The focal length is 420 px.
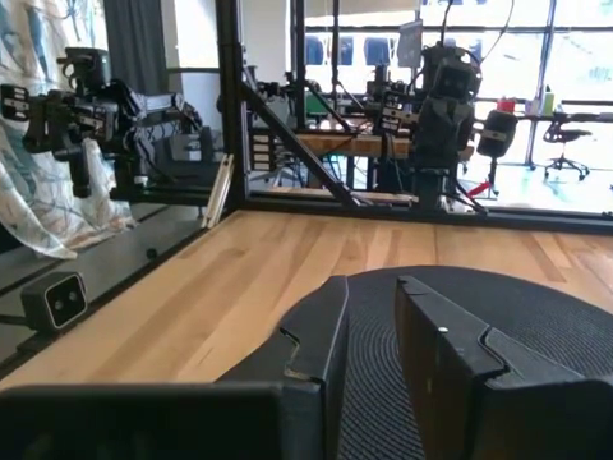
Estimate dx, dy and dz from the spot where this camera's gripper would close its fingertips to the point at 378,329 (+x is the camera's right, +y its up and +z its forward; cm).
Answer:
(5.4, -8.2, 31.1)

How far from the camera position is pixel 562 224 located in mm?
689

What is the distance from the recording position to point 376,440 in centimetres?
28.9

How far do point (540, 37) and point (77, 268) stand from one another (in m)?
4.418

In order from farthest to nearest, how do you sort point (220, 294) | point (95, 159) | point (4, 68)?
point (4, 68) → point (95, 159) → point (220, 294)

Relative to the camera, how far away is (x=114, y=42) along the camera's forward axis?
3261 millimetres

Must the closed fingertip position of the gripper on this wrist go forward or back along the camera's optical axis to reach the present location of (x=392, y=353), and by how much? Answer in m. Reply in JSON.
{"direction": "forward", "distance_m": 0.274}

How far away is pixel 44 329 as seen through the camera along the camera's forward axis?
1.356ft

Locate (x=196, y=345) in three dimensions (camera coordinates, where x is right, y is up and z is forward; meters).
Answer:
(-0.104, -0.110, 0.406)

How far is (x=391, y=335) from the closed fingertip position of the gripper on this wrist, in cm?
32.0

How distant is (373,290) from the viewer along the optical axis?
0.496 meters

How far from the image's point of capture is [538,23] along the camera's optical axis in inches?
151.77

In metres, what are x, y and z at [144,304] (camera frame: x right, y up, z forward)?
(-0.179, -0.083, 0.480)

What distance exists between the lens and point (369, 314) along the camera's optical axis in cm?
44.6

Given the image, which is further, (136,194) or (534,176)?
(534,176)

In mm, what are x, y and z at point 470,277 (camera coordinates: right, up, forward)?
(212, -62, 523)

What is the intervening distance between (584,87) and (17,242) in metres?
4.921

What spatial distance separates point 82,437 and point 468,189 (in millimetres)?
892

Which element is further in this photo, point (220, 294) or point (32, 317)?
point (220, 294)

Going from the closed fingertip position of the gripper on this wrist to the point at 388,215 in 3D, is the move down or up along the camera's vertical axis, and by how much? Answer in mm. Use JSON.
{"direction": "up", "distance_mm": 45}

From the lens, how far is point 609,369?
1.137 ft

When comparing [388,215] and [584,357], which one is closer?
[584,357]

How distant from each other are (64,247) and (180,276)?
2.574m

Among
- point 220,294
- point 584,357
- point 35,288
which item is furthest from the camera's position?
point 220,294

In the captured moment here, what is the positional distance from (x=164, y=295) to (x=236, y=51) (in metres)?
0.448

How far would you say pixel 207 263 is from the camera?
58.4 cm

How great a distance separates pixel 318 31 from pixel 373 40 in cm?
57.1
